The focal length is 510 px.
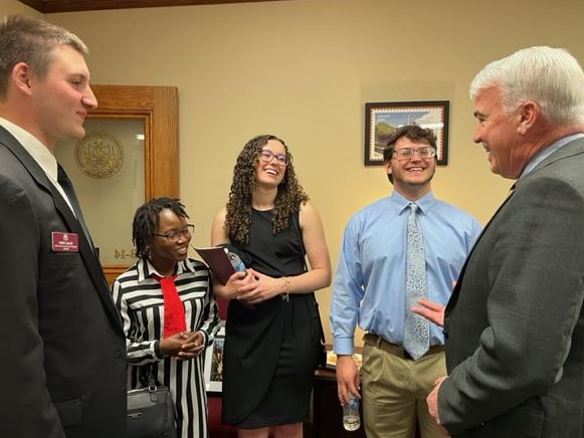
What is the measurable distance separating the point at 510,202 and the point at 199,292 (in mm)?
1162

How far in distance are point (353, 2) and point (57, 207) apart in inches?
96.9

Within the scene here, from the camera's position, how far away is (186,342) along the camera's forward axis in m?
1.66

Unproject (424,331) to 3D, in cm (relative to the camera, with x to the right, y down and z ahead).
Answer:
(48, 40, 184)

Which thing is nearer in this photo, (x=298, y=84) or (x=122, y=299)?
(x=122, y=299)

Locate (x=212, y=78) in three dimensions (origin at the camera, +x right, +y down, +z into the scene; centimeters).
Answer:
(-50, -88, 321)

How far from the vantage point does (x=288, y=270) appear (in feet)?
6.66

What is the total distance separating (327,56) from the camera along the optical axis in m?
3.09

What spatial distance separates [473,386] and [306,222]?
115 cm

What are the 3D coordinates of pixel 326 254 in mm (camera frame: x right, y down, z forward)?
(140, 146, 2104)

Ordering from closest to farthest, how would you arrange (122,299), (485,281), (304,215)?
1. (485,281)
2. (122,299)
3. (304,215)

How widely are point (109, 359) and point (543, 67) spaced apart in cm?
113

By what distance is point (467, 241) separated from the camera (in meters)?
1.95

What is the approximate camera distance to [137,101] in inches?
123

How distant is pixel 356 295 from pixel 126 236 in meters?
1.87

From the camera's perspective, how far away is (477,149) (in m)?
2.97

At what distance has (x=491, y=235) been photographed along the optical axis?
105cm

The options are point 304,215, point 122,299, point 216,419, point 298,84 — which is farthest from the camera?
point 298,84

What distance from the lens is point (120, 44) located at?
10.7 ft

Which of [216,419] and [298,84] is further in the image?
[298,84]

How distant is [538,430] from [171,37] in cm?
298

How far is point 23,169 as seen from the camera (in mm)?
1054
